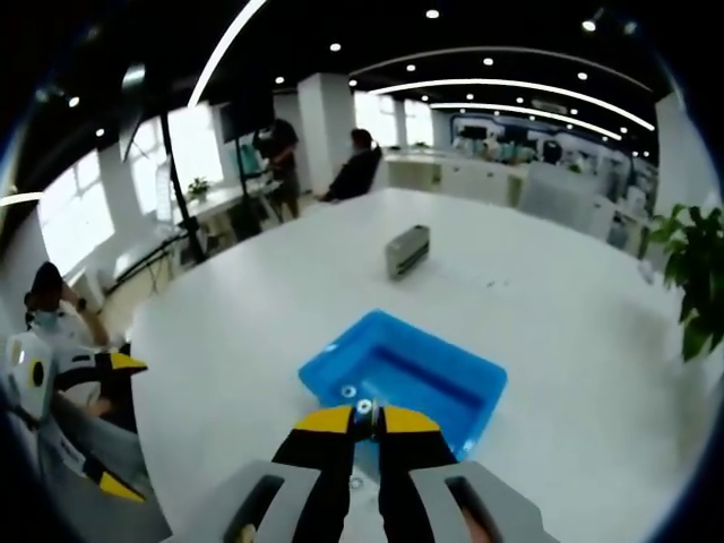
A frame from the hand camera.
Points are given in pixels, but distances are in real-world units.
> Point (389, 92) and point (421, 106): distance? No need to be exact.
About 1.1 m.
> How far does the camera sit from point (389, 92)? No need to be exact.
Somewhere near 4.3 m.
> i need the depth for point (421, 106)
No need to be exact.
I'd estimate 4.9 m.
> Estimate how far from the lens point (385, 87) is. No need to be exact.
Depth: 3.8 m.
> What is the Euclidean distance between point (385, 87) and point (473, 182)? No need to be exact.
It comes to 3.7 m.
